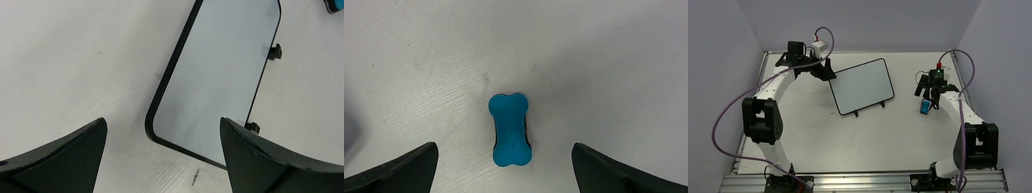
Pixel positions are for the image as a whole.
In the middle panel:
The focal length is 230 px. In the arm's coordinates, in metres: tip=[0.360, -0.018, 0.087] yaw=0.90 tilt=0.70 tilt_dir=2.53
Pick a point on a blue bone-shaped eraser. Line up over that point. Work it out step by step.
Blue bone-shaped eraser: pixel (509, 129)
Going straight down, the gripper lands at: (504, 123)
Offset right in the image ≈ 0.006 m
Offset up in the image ≈ -0.006 m
Image right, in the arm's axes = (cos(yaw), sin(yaw)) = (cos(0.90), sin(0.90)) = (0.622, 0.783)
Image up, in the arm's axes = (-sin(yaw), cos(yaw)) = (-0.783, 0.622)
Move = offset right × image right + offset up × image up = 0.006 × (0.622, 0.783) + (-0.006) × (-0.783, 0.622) = (0.008, 0.001) m
New position = tip + move = (0.360, -0.018) + (0.008, 0.001) = (0.368, -0.017) m
Length of the move = √(0.008² + 0.001²) = 0.008 m
Lined up before moving (within 0.02 m)? 0.008 < 0.02, so yes
